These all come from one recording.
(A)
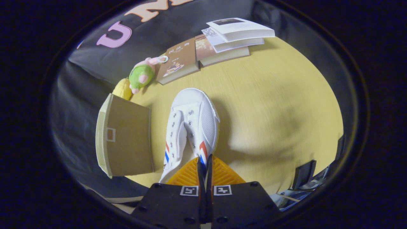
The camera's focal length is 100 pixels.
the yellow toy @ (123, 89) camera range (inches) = 16
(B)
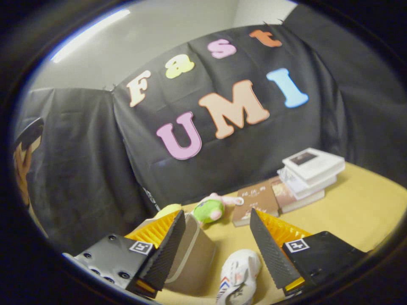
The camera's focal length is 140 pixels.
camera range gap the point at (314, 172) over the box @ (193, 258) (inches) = 5
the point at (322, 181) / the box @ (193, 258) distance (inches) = 18
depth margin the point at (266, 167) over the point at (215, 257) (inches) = 20
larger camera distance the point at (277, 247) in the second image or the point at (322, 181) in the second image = point at (322, 181) in the second image
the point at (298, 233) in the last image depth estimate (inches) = 3
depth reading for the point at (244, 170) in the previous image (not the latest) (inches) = 8
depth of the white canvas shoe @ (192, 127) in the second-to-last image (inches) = 6
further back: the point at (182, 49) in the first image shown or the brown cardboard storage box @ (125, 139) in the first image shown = point at (182, 49) in the first image shown
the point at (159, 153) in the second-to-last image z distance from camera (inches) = 12
